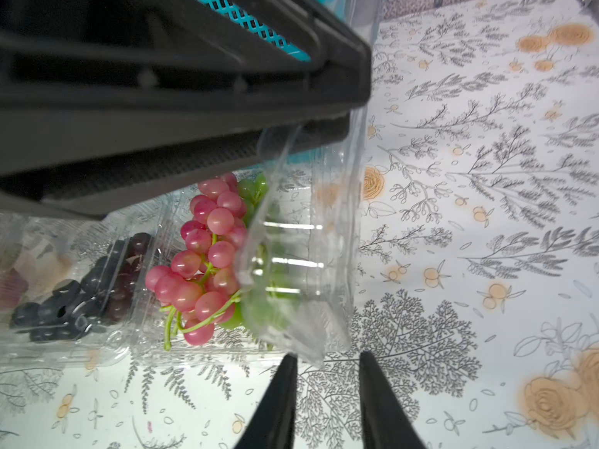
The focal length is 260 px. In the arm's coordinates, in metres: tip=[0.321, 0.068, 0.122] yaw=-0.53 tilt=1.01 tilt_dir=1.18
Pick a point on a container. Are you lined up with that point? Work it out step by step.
Container: at (52, 298)
Spot straight below the gripper: (358, 375)
Offset right in the picture ≈ -0.265 m
Offset up in the picture ≈ 0.055 m
Picture right, in the arm's axes = (cos(yaw), sin(yaw)) = (cos(-0.53), sin(-0.53)) = (0.863, -0.506)
Picture up, in the arm's axes = (-sin(yaw), cos(yaw)) = (0.506, 0.863)
Move = offset right · picture right + offset up · picture up = -0.265 · (0.863, -0.506) + 0.055 · (0.506, 0.863) = (-0.201, 0.182) m
Target = tip + move = (0.321, 0.068) + (-0.201, 0.182) = (0.120, 0.250) m
Distance to move = √((-0.201)² + 0.182²) = 0.271 m
Lined up (within 0.02 m)? 0.271 ≥ 0.02, so no
